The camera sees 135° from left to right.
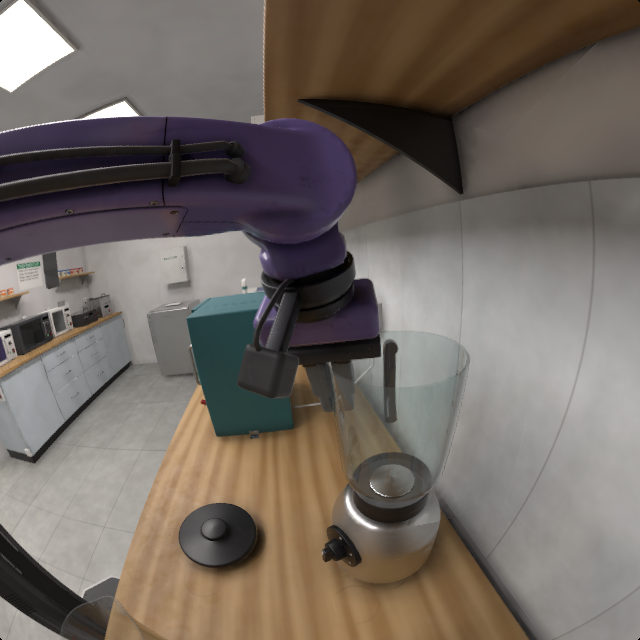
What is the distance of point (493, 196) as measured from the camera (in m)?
0.252

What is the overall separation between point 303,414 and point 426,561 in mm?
536

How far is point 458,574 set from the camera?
0.247 meters

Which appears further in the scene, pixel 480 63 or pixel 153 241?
pixel 153 241

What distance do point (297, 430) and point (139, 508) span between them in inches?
55.57

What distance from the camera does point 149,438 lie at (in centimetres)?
182.0

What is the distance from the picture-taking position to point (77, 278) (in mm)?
2764

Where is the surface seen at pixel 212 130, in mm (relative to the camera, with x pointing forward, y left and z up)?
(101, 52, 91)

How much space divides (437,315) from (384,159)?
348mm

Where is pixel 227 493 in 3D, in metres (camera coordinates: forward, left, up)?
(0.470, 0.195, -0.366)

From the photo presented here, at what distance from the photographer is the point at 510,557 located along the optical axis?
20.8cm

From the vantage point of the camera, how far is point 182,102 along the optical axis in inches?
59.37

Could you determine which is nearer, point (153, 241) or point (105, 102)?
point (105, 102)

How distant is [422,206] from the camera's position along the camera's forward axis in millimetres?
423

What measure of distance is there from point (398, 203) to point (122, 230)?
51.6cm

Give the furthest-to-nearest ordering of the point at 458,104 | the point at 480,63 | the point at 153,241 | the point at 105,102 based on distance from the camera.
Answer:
1. the point at 153,241
2. the point at 105,102
3. the point at 458,104
4. the point at 480,63

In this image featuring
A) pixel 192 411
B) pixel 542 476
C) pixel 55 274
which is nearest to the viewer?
pixel 542 476

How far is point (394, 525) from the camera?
25.1 centimetres

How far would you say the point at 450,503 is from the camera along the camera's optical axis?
0.384 metres

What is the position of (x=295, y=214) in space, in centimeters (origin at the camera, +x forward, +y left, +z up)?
(13.6, 1.3, 5.6)

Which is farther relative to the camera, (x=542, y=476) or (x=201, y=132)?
(x=542, y=476)

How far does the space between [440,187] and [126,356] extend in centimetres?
418.8

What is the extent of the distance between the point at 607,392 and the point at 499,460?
190 millimetres
